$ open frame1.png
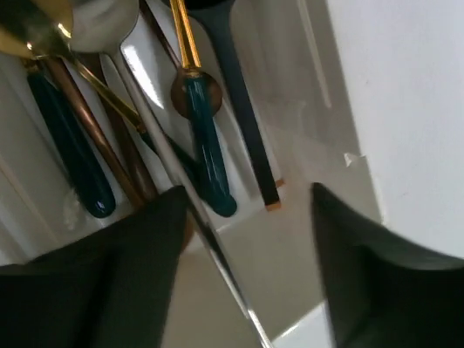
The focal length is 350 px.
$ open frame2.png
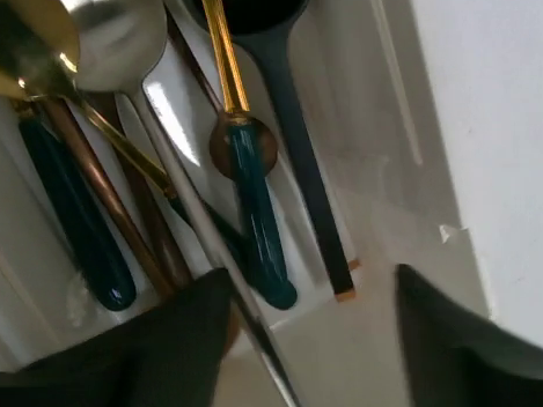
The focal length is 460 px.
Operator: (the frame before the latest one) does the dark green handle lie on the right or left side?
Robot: left
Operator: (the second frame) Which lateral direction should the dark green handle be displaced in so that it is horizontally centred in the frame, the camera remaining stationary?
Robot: right
